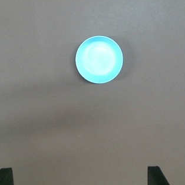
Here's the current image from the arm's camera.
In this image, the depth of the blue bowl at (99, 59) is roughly 0.61 m.
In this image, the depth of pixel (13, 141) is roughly 0.67 m.
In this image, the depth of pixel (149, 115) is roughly 0.65 m.
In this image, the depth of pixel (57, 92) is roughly 0.64 m.
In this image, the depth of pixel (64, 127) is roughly 0.66 m.
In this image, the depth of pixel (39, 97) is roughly 0.64 m.
